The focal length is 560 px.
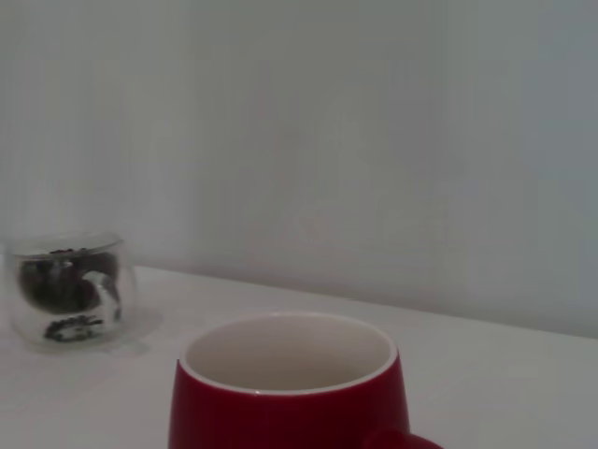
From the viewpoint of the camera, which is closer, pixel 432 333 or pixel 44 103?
pixel 432 333

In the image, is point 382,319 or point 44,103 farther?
point 44,103

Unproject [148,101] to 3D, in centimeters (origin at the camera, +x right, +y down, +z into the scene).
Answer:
(-16.9, -13.4, 61.4)

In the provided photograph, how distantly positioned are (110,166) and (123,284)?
0.851ft

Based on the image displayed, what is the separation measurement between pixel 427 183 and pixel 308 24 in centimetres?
17.5

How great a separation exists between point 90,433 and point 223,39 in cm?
37.6

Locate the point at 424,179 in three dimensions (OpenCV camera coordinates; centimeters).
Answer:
(10.1, -3.9, 47.8)

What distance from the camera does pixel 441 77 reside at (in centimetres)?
45.4

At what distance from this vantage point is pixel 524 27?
0.416m

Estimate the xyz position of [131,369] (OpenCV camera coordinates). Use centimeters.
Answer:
(-12.1, 10.0, 39.7)

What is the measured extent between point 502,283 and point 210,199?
0.996 ft

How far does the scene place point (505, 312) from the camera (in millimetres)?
469

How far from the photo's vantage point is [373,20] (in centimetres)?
47.1

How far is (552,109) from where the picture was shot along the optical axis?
41.9 cm

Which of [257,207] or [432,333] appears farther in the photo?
[257,207]

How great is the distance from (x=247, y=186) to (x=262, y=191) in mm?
19

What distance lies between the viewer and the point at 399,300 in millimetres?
516

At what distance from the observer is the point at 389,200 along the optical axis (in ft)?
1.635

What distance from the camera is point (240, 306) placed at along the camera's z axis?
20.44 inches

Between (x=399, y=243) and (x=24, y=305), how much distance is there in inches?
12.14

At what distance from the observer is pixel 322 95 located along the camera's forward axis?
508 mm
